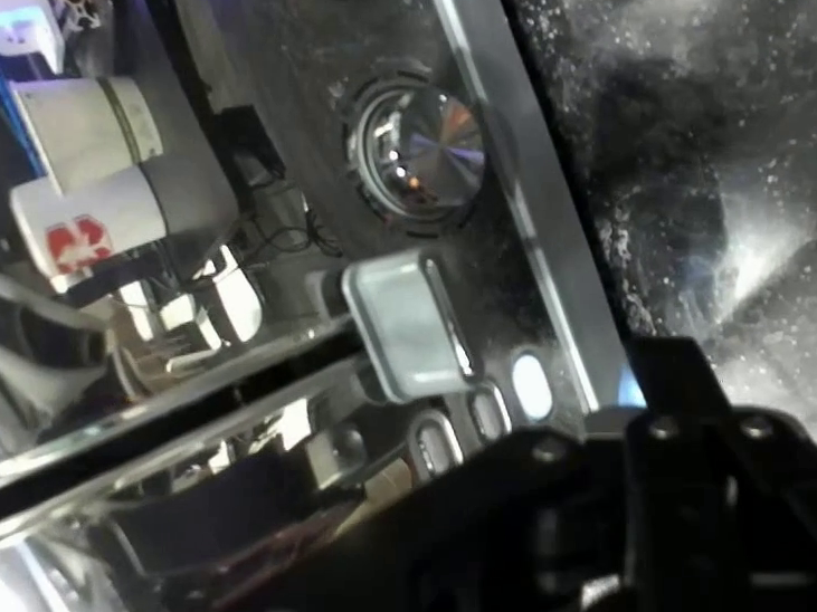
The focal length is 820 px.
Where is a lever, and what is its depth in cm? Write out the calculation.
Location: (407, 323)
Edges: (382, 256), (428, 395)
Apparent size = √((428 - 382)² + (395 - 256)²) = 146 px
Real size ≈ 3.0 cm
Distance = focal length × real size / apparent size = 820 × 3.0 / 146 = 16.8 cm
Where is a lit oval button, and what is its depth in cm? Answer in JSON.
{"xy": [532, 386], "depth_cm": 20.7}
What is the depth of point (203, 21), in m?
0.172
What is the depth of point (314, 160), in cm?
18.0
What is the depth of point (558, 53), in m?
0.219
